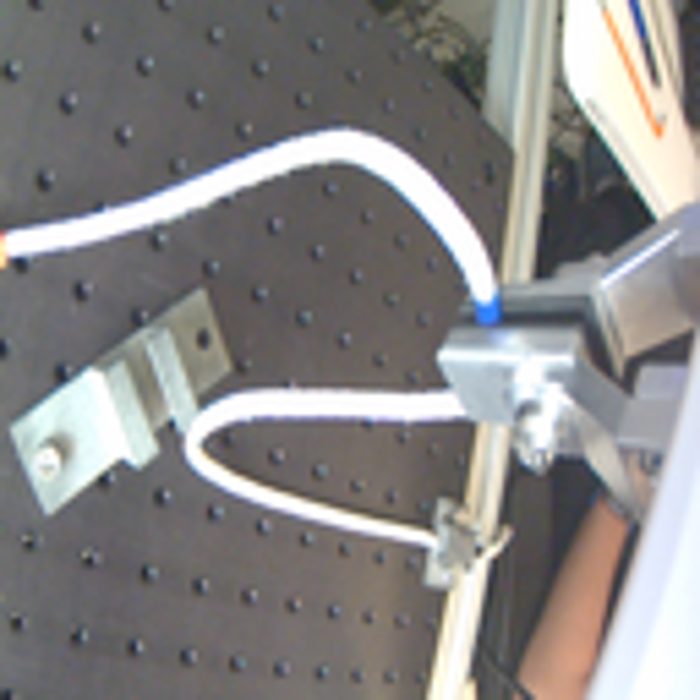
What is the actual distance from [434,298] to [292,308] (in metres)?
0.095

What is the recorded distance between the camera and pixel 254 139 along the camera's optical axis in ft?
0.828

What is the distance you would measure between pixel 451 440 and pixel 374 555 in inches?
2.79

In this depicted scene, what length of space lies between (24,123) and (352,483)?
0.202 meters

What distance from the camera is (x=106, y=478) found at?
0.705 ft

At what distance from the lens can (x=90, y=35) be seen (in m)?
0.204

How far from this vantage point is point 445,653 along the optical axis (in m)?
0.348

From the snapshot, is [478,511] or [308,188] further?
[478,511]

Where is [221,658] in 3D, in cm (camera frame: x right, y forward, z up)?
(-5.6, 24.4, -10.6)

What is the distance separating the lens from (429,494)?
0.325 metres

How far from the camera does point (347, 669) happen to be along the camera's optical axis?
28.9cm

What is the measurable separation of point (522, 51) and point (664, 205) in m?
0.320

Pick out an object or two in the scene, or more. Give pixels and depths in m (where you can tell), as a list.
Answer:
- metal clip (128, 401): 0.191 m
- cable (303, 150)

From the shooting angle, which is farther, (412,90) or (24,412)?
(412,90)

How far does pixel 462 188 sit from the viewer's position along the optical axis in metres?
0.339

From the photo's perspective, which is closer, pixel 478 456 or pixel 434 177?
pixel 434 177

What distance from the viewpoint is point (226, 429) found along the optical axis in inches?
9.71

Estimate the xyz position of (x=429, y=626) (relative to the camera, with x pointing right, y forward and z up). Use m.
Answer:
(0.051, 0.333, -0.127)
